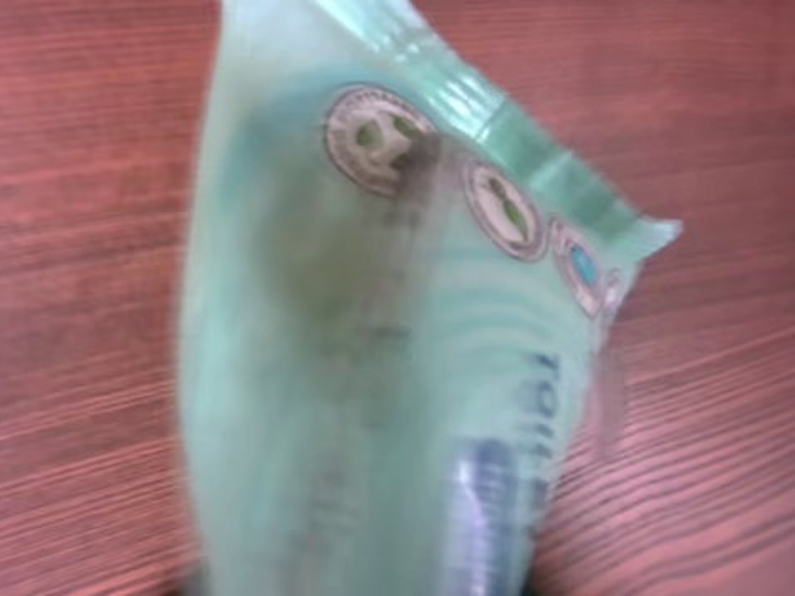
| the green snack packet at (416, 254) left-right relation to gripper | Right |
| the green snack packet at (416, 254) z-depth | 19.7 centimeters |
